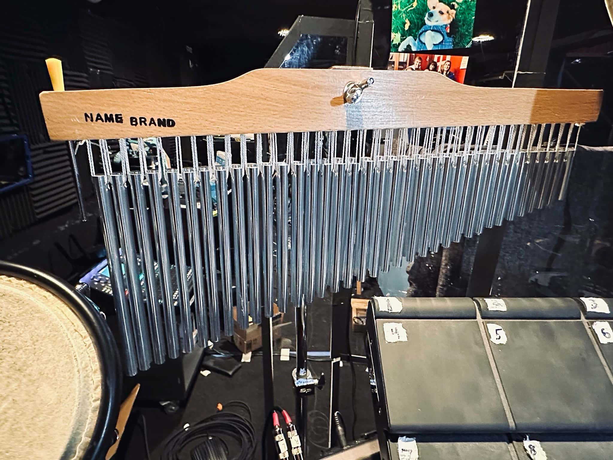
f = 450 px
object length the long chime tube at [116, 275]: 22.0cm
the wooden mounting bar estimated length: 58.4cm
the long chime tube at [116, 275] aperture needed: 1.0cm
